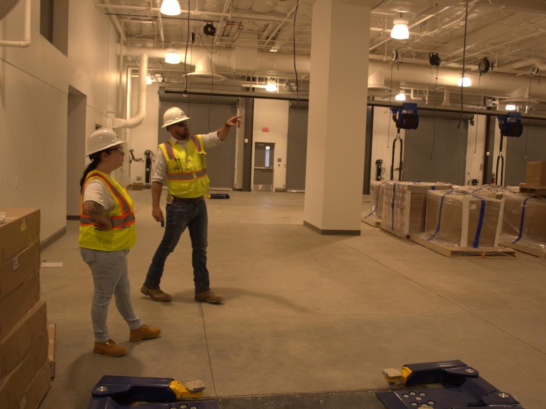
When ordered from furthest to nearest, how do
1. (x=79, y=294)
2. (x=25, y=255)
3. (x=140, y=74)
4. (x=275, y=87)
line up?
(x=275, y=87) > (x=140, y=74) > (x=79, y=294) > (x=25, y=255)

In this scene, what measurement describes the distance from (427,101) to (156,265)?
16912mm

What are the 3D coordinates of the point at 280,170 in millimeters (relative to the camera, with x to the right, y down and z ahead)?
(319, -1392, 19529)

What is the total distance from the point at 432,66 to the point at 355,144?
25.0 ft

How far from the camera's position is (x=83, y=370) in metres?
3.01

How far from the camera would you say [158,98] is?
18.7m

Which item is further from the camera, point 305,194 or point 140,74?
point 140,74

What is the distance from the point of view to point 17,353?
227cm

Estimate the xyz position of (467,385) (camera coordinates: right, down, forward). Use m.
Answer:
(1.17, 1.09, 2.84)

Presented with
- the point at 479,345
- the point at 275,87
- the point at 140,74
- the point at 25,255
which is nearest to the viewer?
the point at 25,255

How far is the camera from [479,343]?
3.72m

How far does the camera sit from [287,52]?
14.3 m

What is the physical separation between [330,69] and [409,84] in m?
8.19

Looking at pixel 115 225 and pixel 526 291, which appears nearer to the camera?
pixel 115 225

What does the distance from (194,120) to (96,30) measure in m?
8.38

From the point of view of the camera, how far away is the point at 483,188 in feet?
29.7

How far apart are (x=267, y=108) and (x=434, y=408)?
690 inches

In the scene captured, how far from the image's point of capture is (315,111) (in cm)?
906

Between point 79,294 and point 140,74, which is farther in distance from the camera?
point 140,74

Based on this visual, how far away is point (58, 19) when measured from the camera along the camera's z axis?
26.1ft

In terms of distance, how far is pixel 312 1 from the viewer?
10.8 m

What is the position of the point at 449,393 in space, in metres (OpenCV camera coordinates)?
(1.05, 1.13, 2.80)

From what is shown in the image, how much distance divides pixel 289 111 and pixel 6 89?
14697mm
